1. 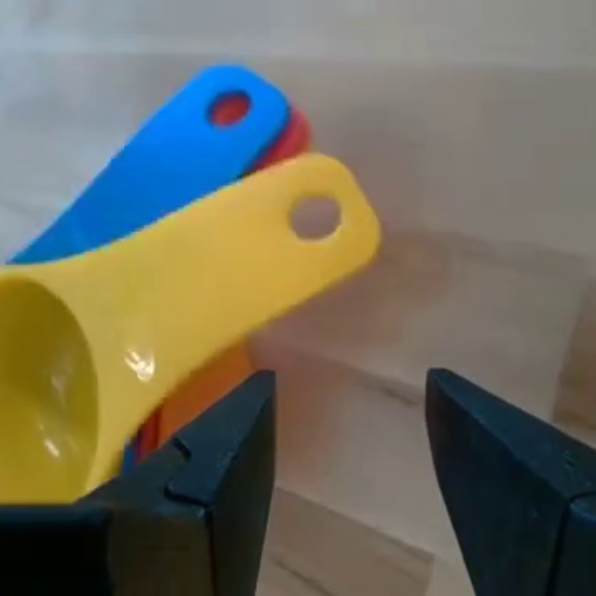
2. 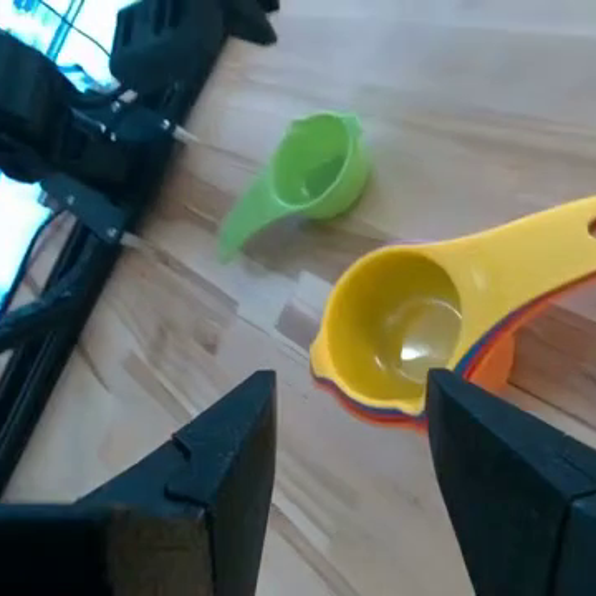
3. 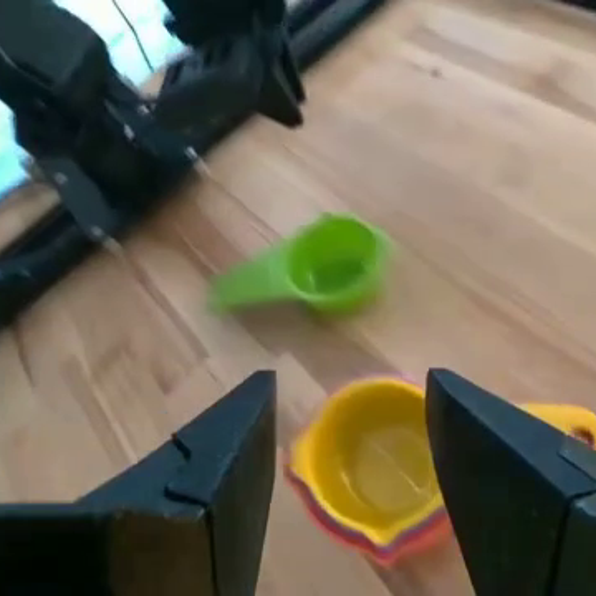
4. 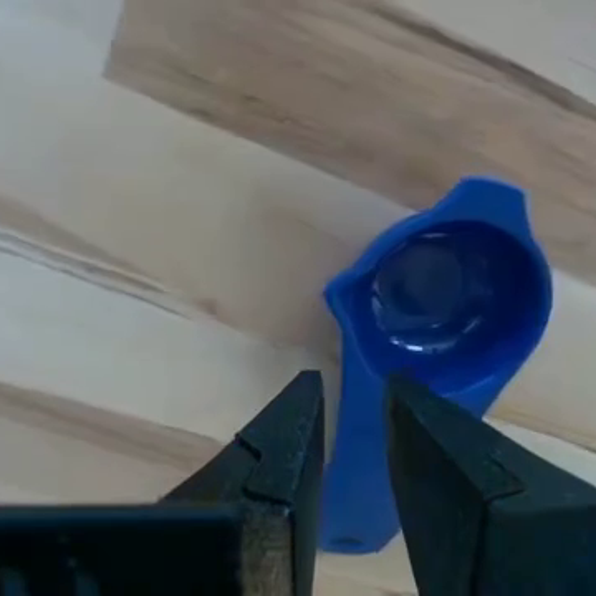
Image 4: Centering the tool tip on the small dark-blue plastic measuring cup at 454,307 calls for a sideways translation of 32 mm right.
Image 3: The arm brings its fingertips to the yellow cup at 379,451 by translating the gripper 27 mm right, 118 mm down and 141 mm forward.
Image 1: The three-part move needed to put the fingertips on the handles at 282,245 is 16 mm left, 27 mm up and 14 mm forward.
